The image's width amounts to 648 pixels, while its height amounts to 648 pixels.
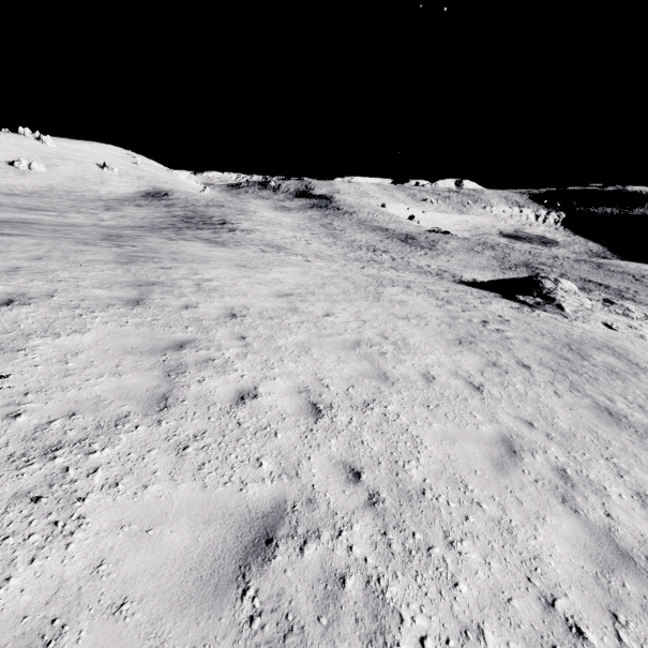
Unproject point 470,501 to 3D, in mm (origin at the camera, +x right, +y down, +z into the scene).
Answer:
(1762, 2134, 4157)

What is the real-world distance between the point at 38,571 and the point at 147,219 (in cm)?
5713

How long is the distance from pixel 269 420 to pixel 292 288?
861cm

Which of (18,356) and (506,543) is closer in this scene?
(506,543)

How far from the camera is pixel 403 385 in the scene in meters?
6.91

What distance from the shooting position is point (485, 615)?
115 inches

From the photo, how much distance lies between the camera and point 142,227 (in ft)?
121

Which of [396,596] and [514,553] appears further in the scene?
[514,553]

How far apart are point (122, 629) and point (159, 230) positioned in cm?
3459

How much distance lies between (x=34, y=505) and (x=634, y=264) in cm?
10662

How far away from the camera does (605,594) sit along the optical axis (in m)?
3.37

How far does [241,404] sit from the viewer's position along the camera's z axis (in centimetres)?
502

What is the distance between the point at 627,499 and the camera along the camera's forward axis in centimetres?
489

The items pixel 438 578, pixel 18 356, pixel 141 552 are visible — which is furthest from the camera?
pixel 18 356

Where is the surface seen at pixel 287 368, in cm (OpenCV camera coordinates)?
(-69, 84, 644)

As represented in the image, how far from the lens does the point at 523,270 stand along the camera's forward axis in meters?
47.6

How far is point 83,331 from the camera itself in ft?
19.5

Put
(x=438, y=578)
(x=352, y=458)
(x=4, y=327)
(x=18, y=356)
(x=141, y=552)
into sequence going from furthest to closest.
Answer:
(x=4, y=327), (x=18, y=356), (x=352, y=458), (x=438, y=578), (x=141, y=552)

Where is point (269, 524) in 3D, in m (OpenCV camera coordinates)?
(-0.52, 1.89, 3.28)

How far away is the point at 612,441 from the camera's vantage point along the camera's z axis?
649 centimetres

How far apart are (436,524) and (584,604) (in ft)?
4.52

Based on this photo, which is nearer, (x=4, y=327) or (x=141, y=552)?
(x=141, y=552)

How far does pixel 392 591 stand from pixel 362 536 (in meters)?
0.53
